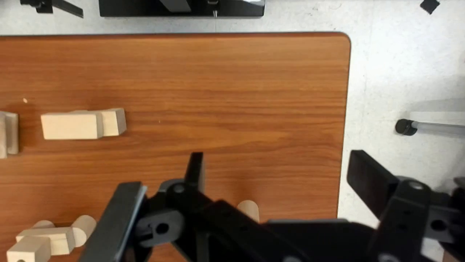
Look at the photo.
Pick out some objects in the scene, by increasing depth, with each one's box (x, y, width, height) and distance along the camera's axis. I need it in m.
rectangular wooden block: [41, 111, 62, 29]; 0.296 m
rectangular wooden block: [97, 108, 30, 28]; 0.309 m
rectangular wooden block: [0, 111, 19, 43]; 0.330 m
rectangular wooden block: [16, 227, 59, 28]; 0.333 m
wooden cylinder: [71, 215, 25, 32]; 0.352 m
wooden cylinder: [32, 220, 23, 9]; 0.366 m
wooden cylinder: [237, 200, 22, 22]; 0.366 m
metal pole: [395, 119, 70, 17]; 1.111 m

